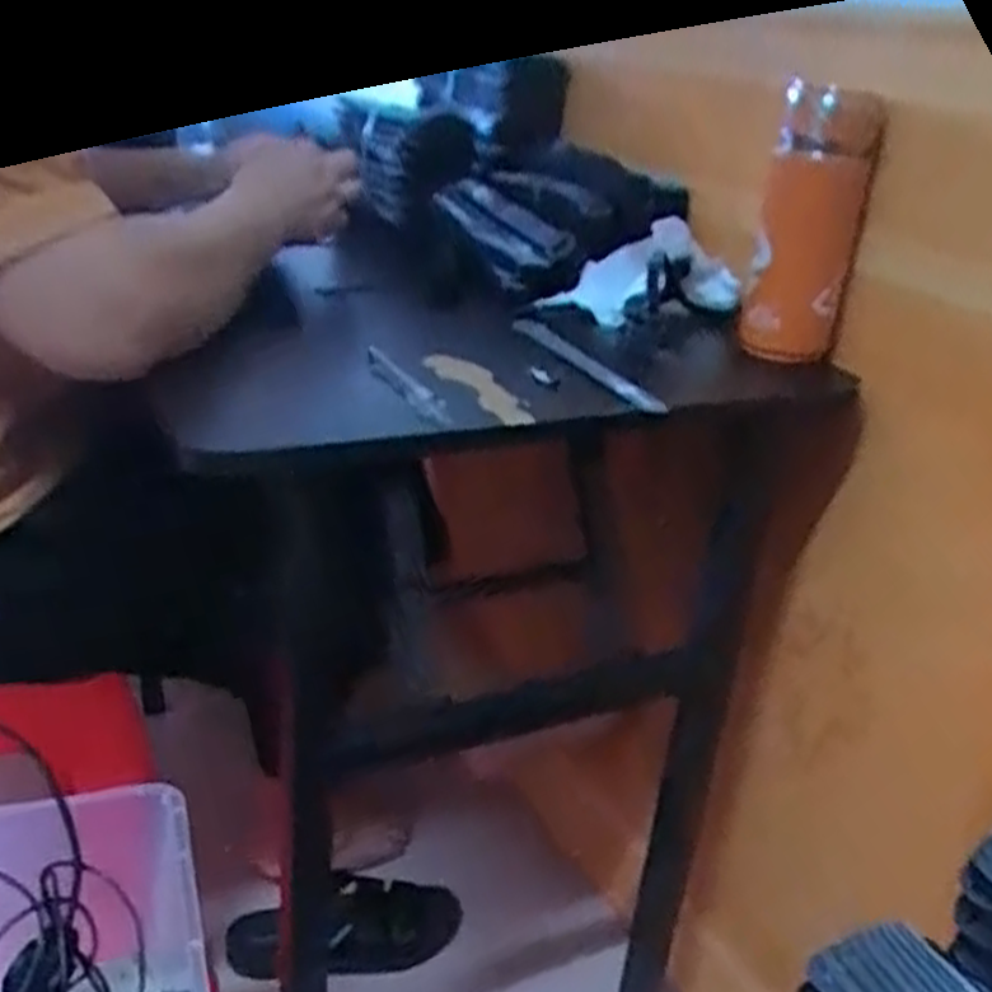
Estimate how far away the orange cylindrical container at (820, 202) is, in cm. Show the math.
Edges: (839, 87), (777, 361)
Actual size ≈ 21.0 cm
Size in the image = √((839 - 777)² + (361 - 87)²) = 281 px
Focal length ≈ 1020 px
Distance from the camera = focal length × actual size / size in the image = 1020 × 21.0 / 281 = 76.2 cm
